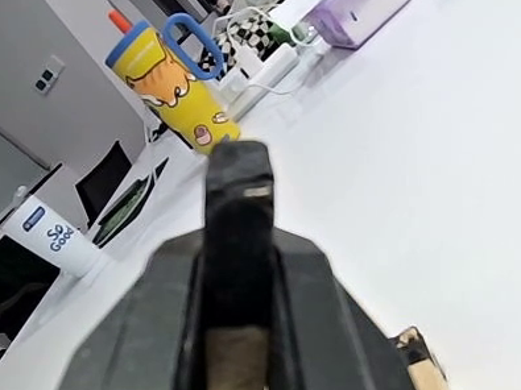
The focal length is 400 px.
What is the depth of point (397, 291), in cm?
17.7
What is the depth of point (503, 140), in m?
0.191
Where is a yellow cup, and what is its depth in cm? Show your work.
Location: (156, 67)
Opposite edges: (134, 26), (239, 130)
Size in pixels = √((239 - 134)² + (130 - 26)²) = 148 px
Physical size ≈ 19.8 cm
Depth = focal length × physical size / size in pixels = 400 × 19.8 / 148 = 53.5 cm
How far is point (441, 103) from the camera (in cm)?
25.2
